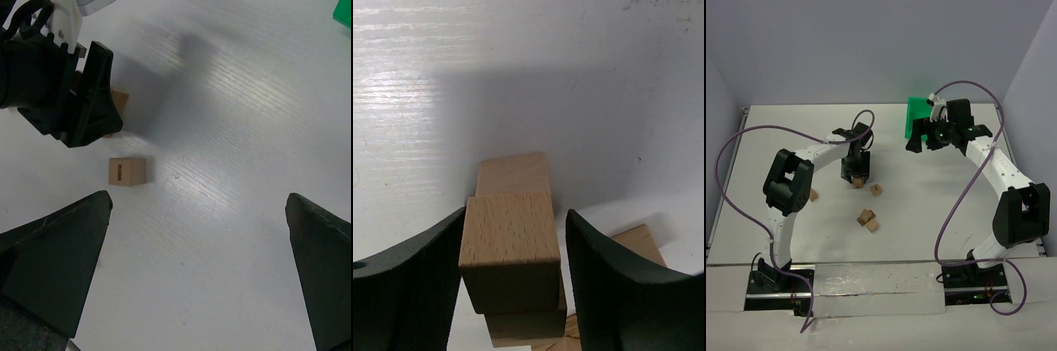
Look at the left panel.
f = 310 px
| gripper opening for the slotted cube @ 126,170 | 41mm |
